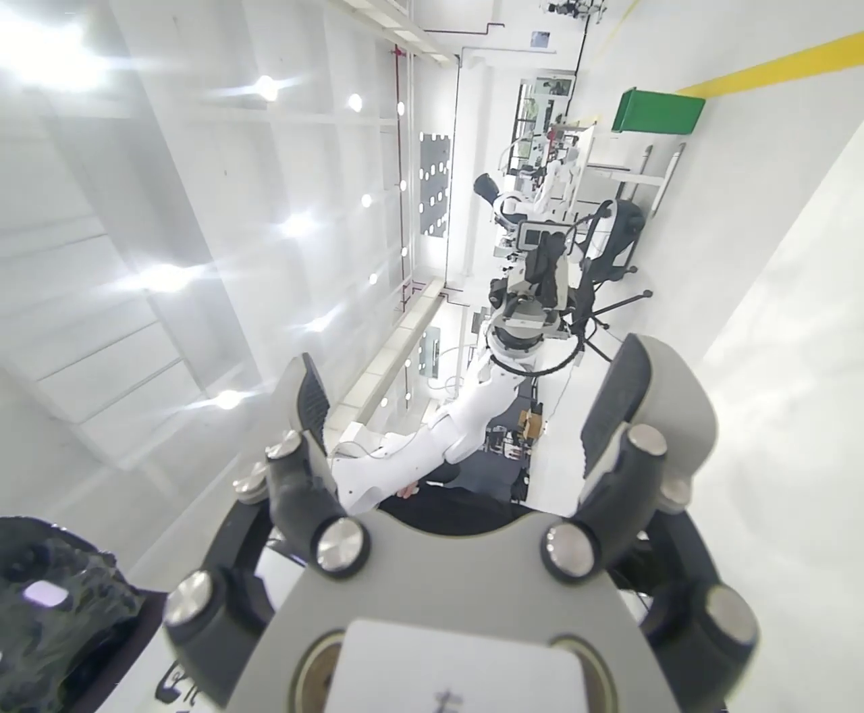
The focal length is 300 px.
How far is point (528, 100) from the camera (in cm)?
662.5
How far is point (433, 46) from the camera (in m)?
6.387
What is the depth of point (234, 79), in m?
4.441
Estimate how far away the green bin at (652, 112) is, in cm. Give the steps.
Real span ≈ 49.9 cm
Opposite edges: (618, 108), (696, 121)
Span in the image = √((696 − 618)² + (121 − 108)²) = 79 px
Distance = focal length × real span ÷ span in the image = 300 × 49.9 ÷ 79 = 189.5 cm
